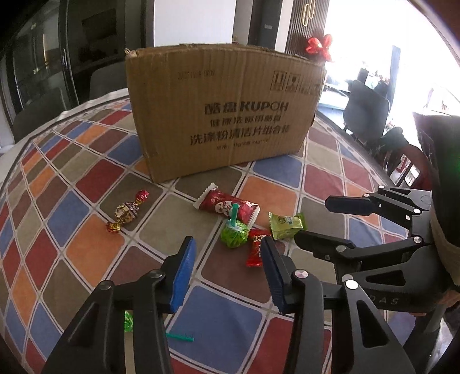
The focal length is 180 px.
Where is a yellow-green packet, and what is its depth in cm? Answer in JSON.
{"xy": [285, 226], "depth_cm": 17.3}
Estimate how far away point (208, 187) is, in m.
0.20
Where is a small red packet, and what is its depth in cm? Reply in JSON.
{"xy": [256, 234], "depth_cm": 17.1}
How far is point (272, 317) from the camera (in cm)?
12.8
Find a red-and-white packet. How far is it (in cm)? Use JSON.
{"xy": [213, 200], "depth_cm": 18.1}
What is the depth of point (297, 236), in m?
0.14
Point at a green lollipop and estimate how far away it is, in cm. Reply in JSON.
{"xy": [235, 231], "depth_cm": 15.4}
